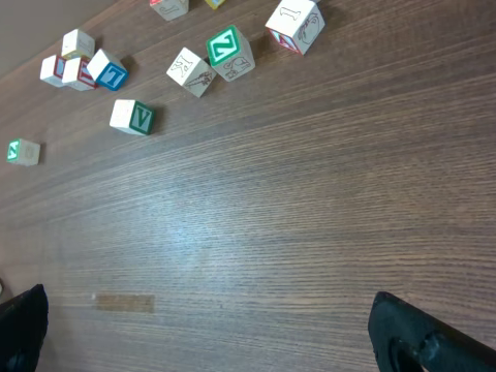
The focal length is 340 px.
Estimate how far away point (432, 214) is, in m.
0.211
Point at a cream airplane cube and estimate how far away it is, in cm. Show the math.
Location: (189, 71)
Opposite edges: (174, 60), (208, 85)
Span in the image = √((208 - 174)² + (85 - 60)²) = 42 px
True span ≈ 3.9 cm
Distance from the camera = focal length × true span / span in the image = 340 × 3.9 / 42 = 31.6 cm
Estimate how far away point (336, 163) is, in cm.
24.9
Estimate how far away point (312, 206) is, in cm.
25.3
